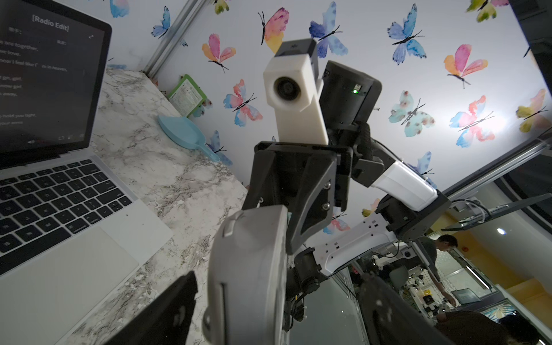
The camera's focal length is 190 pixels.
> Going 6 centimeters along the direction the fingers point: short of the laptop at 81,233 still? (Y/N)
Y.
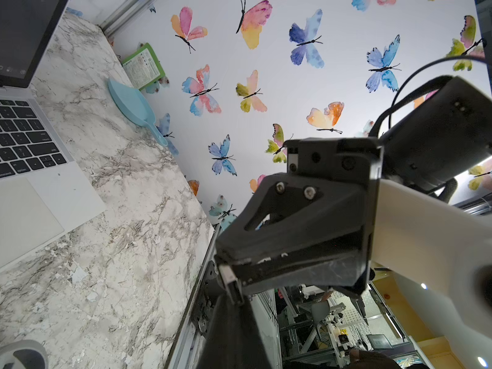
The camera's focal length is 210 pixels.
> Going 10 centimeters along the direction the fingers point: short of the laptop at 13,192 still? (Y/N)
Y.
